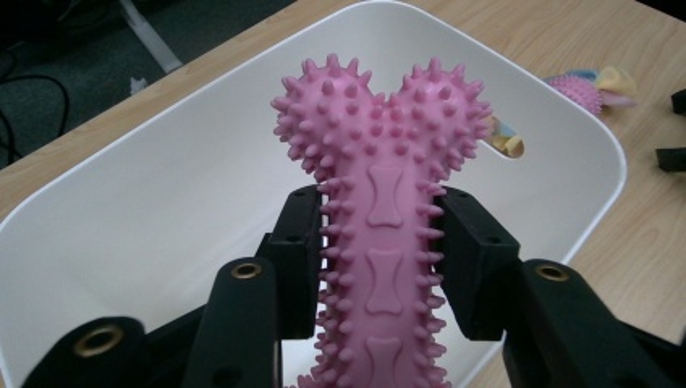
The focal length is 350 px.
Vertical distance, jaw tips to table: 18 centimeters
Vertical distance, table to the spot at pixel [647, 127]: 0 centimeters
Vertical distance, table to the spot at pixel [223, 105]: 13 centimeters
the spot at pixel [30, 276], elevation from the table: 13 centimeters
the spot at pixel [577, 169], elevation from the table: 12 centimeters
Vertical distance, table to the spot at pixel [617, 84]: 3 centimeters
